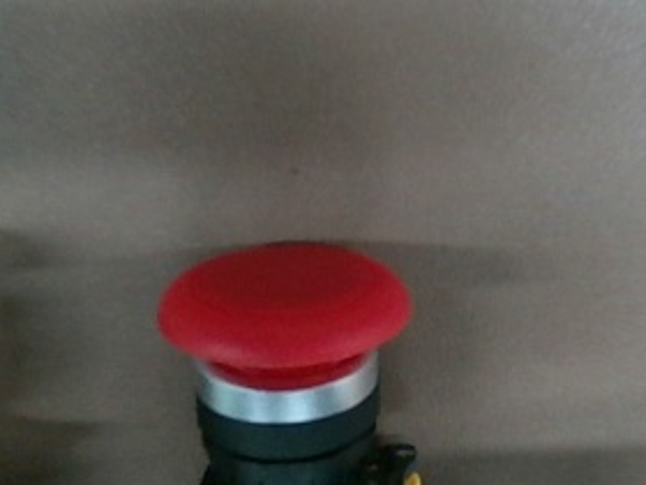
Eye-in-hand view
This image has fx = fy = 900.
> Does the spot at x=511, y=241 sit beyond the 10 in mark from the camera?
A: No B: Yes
A: No
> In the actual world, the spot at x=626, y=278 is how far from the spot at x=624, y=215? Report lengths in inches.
0.5 in
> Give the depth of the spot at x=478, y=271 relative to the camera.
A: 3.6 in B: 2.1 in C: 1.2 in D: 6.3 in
D: 6.3 in
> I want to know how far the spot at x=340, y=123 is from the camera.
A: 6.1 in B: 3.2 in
A: 6.1 in
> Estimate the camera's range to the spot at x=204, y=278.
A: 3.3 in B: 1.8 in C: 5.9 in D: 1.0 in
C: 5.9 in
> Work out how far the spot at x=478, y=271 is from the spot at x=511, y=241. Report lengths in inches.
0.3 in
